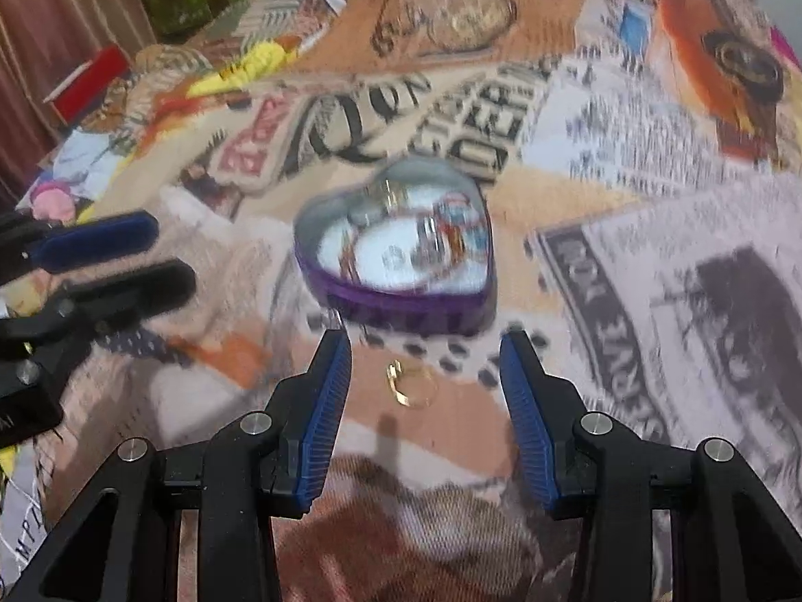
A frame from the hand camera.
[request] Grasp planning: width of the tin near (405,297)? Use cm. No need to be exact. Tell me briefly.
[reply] From the image, the width of the tin near (405,297) is estimated at 10 cm.
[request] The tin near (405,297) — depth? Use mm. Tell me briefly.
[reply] The estimated depth of the tin near (405,297) from the camera is 185 mm.
